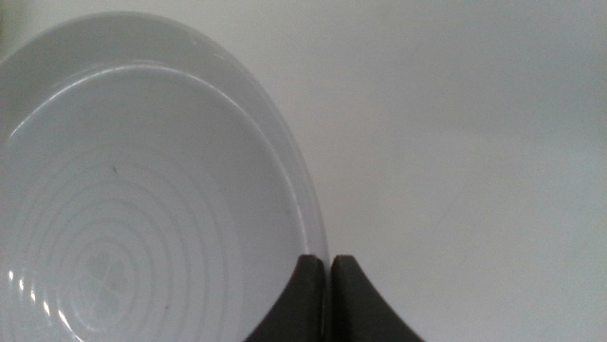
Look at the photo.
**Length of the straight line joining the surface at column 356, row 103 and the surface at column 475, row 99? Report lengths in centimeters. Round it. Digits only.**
7

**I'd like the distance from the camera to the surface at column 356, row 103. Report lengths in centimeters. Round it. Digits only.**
26

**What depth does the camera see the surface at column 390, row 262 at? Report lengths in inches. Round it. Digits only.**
9

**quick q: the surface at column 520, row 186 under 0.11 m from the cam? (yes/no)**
no

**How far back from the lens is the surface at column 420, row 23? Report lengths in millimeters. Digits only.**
258

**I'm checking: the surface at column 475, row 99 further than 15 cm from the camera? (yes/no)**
yes

